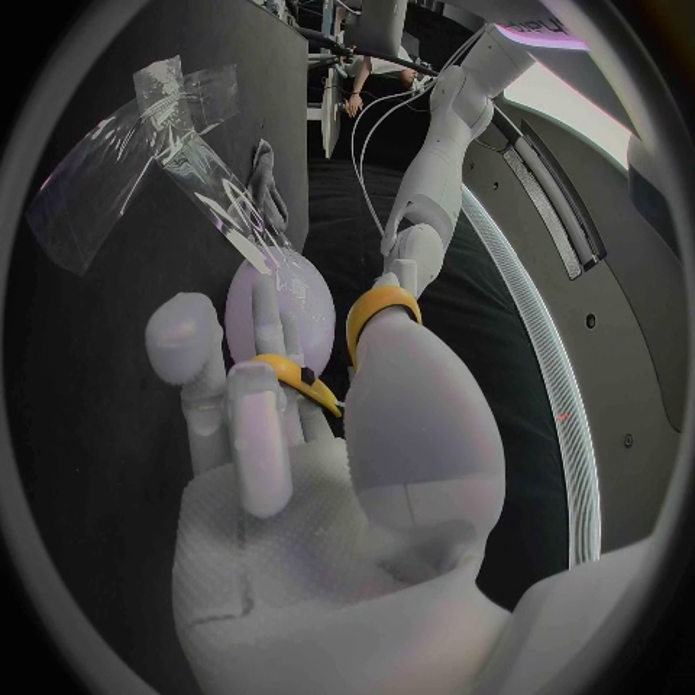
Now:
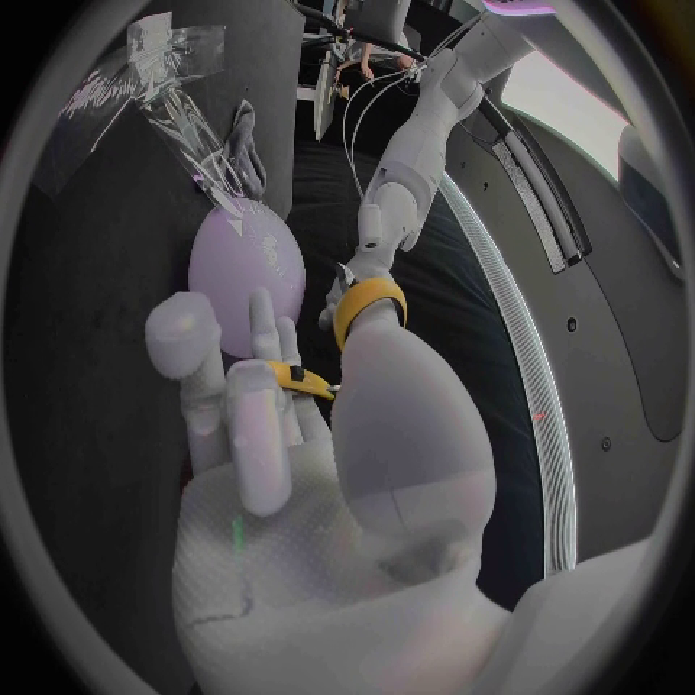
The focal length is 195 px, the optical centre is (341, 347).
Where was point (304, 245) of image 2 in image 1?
[324, 269]
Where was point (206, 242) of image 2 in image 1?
[242, 296]
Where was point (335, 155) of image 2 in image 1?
[344, 170]
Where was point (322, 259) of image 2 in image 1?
[338, 278]
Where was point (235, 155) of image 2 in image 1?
[258, 198]
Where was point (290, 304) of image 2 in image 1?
[325, 347]
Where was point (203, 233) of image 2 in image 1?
[238, 287]
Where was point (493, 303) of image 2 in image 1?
[511, 305]
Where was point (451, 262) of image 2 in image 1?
[467, 268]
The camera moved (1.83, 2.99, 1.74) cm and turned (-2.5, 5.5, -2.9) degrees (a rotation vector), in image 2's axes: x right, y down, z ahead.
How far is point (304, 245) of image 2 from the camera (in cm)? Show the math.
In image 1: (324, 269)
Lens distortion: too large to triangulate
Depth by eye: about 108.2 cm
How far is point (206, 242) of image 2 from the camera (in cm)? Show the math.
In image 1: (242, 296)
Lens distortion: too large to triangulate
Depth by eye: about 16.8 cm
